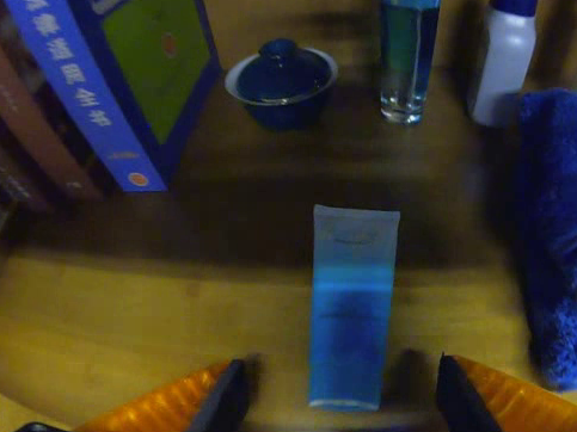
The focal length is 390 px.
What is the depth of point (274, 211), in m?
0.23
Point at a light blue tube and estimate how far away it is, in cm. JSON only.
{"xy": [351, 232], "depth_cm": 20.9}
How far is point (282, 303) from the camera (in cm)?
19.3
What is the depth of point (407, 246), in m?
0.21
